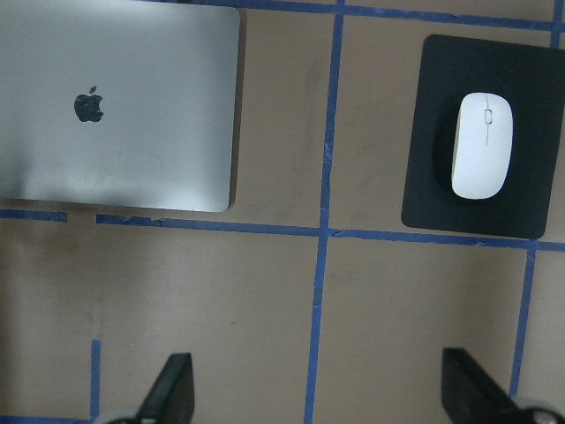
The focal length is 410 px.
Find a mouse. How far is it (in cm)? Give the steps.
Location: (485, 123)
Endpoints: (476, 199), (489, 93)
Span in the image = √((489 − 476)² + (199 − 93)²) = 107 px
Physical span ≈ 11.2 cm
Distance = focal length × physical span / span in the image = 410 × 11.2 / 107 = 42.9 cm
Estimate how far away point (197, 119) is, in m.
0.435
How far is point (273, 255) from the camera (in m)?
0.457
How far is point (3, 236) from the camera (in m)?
0.450
